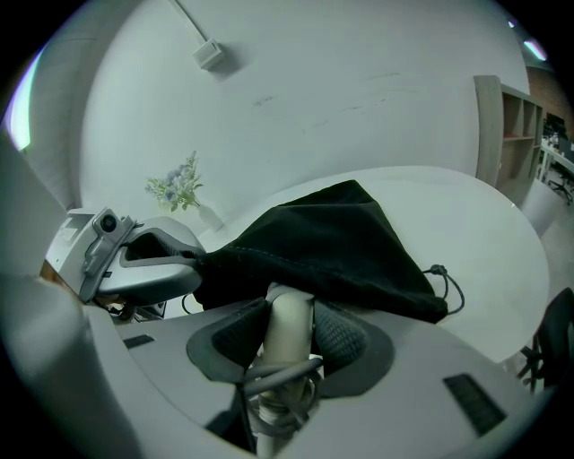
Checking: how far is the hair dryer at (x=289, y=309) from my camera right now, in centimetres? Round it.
9 centimetres

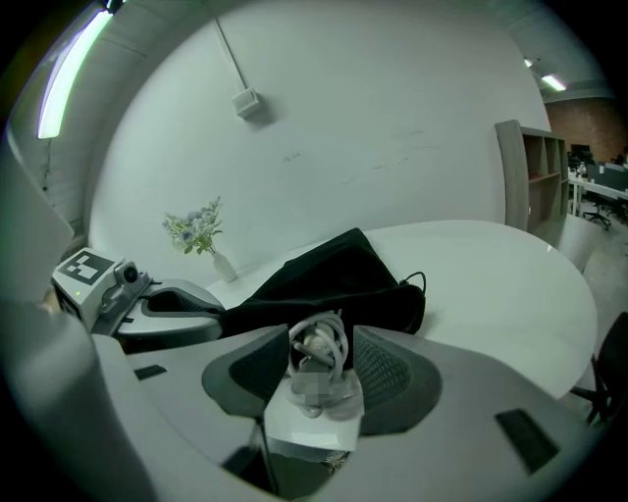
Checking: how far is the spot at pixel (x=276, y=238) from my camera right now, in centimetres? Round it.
57 centimetres

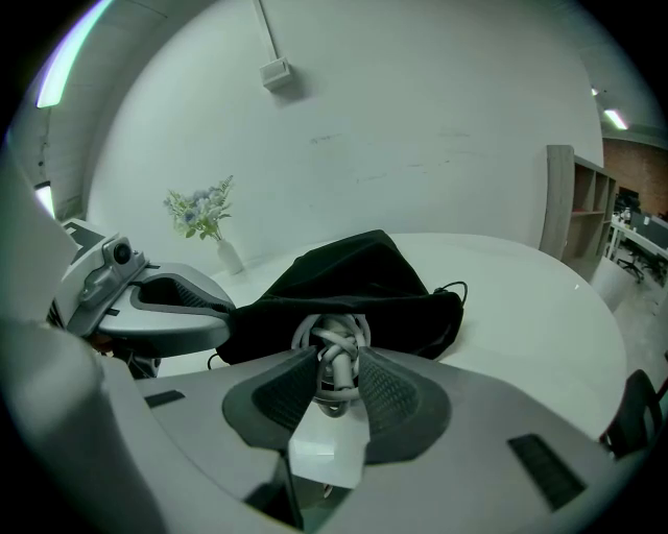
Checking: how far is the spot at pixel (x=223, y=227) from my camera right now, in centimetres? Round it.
54 centimetres

